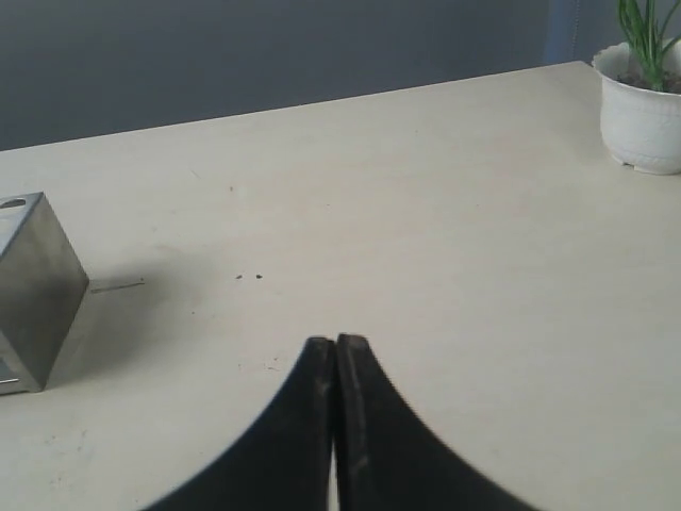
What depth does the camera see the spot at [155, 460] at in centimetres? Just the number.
29.4

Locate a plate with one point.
No plate visible.

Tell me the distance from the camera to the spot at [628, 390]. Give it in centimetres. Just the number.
29.4

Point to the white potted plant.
[642, 95]

